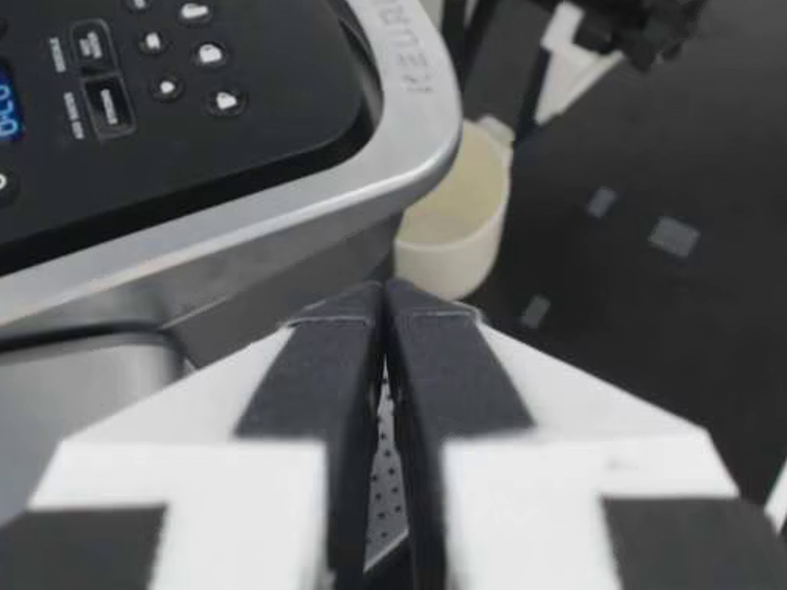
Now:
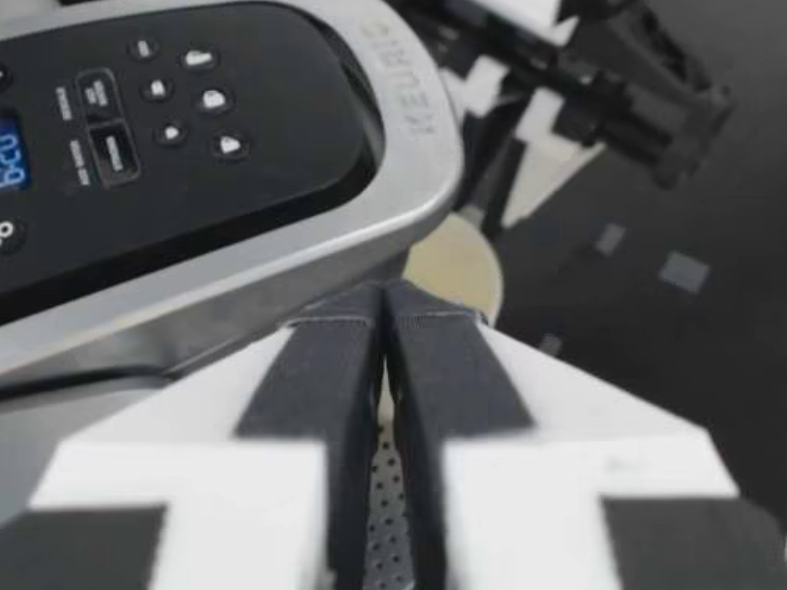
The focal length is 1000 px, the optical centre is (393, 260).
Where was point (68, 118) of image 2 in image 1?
[61, 69]
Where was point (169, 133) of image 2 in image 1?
[165, 88]
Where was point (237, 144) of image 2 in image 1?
[233, 101]
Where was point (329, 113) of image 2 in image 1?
[327, 70]
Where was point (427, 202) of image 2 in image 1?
[425, 163]
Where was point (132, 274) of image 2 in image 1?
[126, 230]
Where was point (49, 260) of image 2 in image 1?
[42, 214]
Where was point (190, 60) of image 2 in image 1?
[186, 13]
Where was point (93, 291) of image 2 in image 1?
[86, 246]
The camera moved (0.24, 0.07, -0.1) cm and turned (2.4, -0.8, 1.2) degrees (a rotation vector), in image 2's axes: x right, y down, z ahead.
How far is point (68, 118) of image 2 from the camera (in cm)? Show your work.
Match in image 1: (61, 69)
Lens distortion: small
With the camera's turn undone = (61, 69) rotated by (-2.4, 0.8, -1.2) degrees = (75, 120)
Disparity in x = 75 − 68 = 7 px, too small to triangulate
Depth by eye ≈ 26.5 cm
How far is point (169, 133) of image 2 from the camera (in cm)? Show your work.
Match in image 1: (165, 88)
Lens distortion: small
With the camera's turn undone = (165, 88) rotated by (-2.4, 0.8, -1.2) degrees = (178, 136)
Disparity in x = 178 − 169 = 9 px, too small to triangulate
Depth by eye ≈ 26.4 cm
